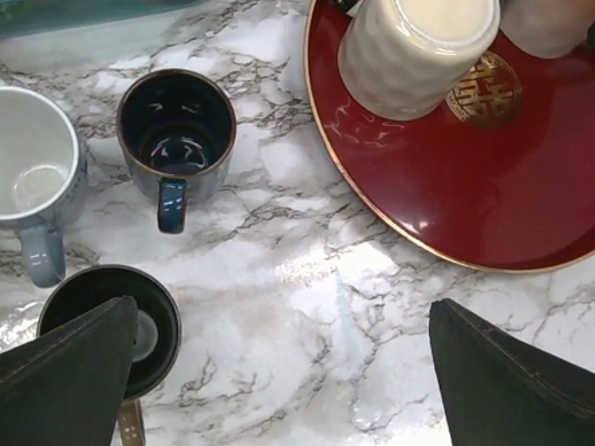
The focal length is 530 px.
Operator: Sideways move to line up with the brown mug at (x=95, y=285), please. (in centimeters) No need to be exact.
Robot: 10 centimeters to the left
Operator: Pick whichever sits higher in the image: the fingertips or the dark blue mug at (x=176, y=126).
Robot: The dark blue mug at (x=176, y=126)
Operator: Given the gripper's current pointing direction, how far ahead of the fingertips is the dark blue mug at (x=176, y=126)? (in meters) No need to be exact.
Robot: About 0.19 meters
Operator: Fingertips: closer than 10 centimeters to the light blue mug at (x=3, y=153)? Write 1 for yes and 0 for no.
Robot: 0
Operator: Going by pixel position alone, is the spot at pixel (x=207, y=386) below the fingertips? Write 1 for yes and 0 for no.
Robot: 1
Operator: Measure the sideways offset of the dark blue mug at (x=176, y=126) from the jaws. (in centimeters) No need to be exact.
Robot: 7 centimeters to the left
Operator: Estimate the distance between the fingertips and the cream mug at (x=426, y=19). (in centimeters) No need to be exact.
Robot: About 24 centimeters
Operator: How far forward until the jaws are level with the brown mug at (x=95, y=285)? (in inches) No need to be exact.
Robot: About 3 inches
